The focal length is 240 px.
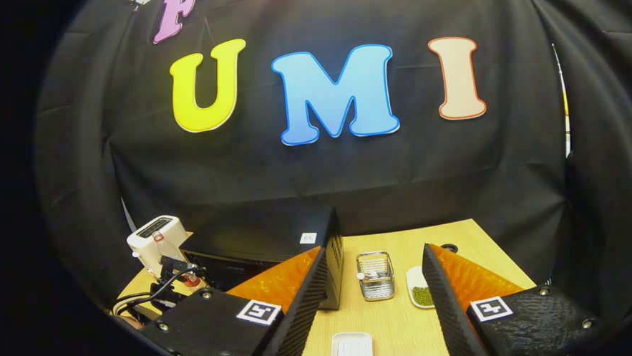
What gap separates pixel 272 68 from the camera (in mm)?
575

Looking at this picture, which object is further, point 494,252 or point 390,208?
point 390,208

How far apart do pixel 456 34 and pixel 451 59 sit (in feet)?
0.337

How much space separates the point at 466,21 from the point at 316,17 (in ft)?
1.509

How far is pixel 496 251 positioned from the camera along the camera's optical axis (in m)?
0.434

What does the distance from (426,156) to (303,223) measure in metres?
0.386

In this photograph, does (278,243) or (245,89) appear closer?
(278,243)

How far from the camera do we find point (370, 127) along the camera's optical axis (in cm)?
58.0

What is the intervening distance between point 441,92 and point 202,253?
2.430ft

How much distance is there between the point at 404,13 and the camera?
1.500ft

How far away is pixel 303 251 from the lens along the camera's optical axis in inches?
15.61

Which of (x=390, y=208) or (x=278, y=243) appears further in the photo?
(x=390, y=208)

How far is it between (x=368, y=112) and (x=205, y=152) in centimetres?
52.6

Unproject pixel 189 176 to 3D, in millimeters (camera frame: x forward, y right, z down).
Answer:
(728, -457, 8)

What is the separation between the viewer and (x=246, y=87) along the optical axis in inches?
23.80

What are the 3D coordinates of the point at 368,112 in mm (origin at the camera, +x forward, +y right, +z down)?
(568, 136, -194)

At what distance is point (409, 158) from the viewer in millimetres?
588

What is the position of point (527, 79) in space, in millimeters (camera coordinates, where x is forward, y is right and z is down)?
(406, 628, -334)

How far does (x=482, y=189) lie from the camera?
1.880 ft

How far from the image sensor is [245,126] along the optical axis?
25.21 inches

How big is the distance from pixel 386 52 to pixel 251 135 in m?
0.463
